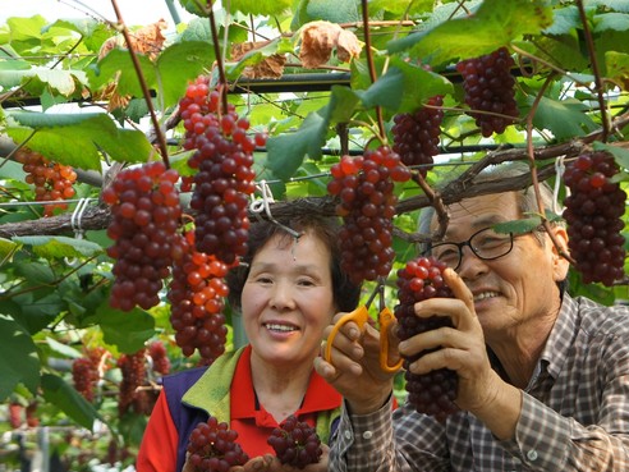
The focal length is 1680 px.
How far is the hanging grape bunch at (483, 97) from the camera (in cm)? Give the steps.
Opposite edges: (482, 55), (502, 133)
Real span ≈ 11.9 cm
Span in pixels = sqrt((502 - 482)^2 + (133 - 55)^2) = 81 px
Distance from the camera = focal length * real span / span in pixels = 1680 * 11.9 / 81 = 246.8 cm
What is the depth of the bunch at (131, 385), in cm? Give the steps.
Opposite edges: (139, 349), (139, 413)
Real span ≈ 17.0 cm
Span in pixels = 413 - 349 = 64 px
Distance from the camera = focal length * real span / span in pixels = 1680 * 17.0 / 64 = 446.2 cm
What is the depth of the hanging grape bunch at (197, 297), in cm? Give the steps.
Opposite edges: (192, 229), (189, 356)
Real span ≈ 15.5 cm
Span in pixels = sqrt((192 - 189)^2 + (356 - 229)^2) = 127 px
Distance from the camera = focal length * real span / span in pixels = 1680 * 15.5 / 127 = 205.0 cm
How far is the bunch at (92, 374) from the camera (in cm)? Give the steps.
Opposite edges: (102, 347), (88, 400)
Real span ≈ 14.6 cm
Span in pixels = sqrt((102 - 88)^2 + (400 - 347)^2) = 55 px
Distance from the camera = focal length * real span / span in pixels = 1680 * 14.6 / 55 = 446.0 cm
